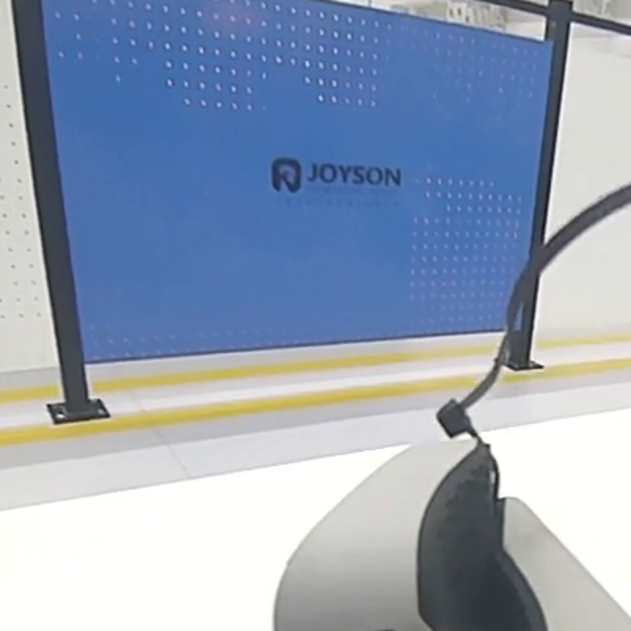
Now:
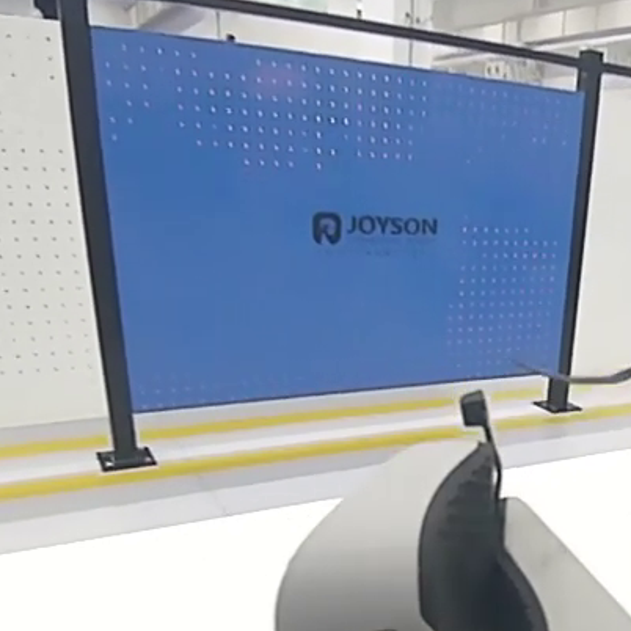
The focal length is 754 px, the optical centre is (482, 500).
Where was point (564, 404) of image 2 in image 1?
[525, 361]
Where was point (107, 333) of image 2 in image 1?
[58, 281]
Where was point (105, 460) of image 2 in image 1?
[56, 412]
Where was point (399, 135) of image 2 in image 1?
[362, 81]
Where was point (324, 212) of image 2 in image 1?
[283, 159]
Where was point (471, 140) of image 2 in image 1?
[436, 88]
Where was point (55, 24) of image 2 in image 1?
out of view
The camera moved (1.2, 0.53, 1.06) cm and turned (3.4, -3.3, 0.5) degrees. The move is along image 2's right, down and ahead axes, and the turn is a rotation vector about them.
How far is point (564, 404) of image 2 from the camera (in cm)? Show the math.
Same point in image 1: (525, 361)
Lens distortion: small
Corrected for the turn = (525, 361) rotated by (-3.4, 3.3, -0.5) degrees = (567, 406)
Parallax in x = 567 − 564 = 3 px, too small to triangulate
Estimated depth ≈ 279.2 cm
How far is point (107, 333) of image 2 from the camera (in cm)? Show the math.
Same point in image 1: (58, 281)
Lens distortion: too large to triangulate
Estimated depth ≈ 190.8 cm
